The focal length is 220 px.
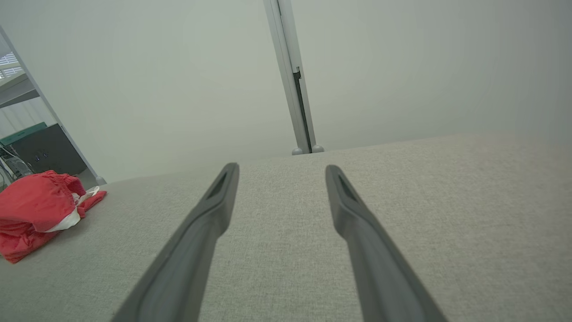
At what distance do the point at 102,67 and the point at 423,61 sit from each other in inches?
39.27

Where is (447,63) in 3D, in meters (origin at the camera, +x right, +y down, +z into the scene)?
(0.418, -0.244, 0.548)

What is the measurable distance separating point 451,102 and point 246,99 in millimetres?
589

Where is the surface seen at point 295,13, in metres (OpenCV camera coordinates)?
(0.027, -0.374, 0.557)

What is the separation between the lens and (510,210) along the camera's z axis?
8.54 inches

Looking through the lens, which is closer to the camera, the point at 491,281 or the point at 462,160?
the point at 491,281

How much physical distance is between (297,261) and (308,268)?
0.013 m

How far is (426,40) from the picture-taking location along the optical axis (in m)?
0.532

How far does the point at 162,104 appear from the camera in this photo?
0.754 meters

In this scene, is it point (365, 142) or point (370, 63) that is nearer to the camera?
point (370, 63)

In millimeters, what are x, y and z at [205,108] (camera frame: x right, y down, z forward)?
(-267, -170, 731)

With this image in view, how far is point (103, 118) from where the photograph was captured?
0.827 meters

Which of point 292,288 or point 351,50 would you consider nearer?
point 292,288

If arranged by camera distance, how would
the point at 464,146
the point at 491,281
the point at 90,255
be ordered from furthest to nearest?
1. the point at 464,146
2. the point at 90,255
3. the point at 491,281

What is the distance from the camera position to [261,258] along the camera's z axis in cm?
23.6

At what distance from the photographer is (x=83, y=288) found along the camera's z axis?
0.843ft

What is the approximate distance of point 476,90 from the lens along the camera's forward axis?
56.5 centimetres

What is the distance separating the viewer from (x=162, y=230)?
31.7 cm

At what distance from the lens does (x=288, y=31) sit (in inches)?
22.94

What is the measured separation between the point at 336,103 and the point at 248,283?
21.97 inches

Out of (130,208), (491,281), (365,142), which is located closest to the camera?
(491,281)

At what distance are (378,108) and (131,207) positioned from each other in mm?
655

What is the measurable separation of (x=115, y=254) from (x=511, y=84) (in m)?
0.923
